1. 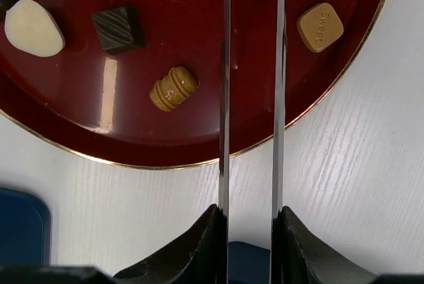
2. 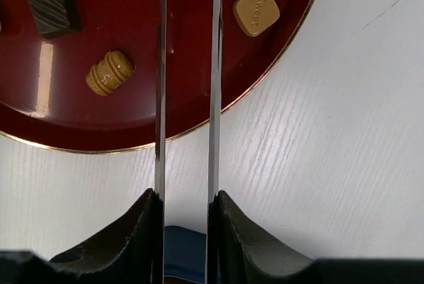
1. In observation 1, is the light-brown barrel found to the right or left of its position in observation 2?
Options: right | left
right
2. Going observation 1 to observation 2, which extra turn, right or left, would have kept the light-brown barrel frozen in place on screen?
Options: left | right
left
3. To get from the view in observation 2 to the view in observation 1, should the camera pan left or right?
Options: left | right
left
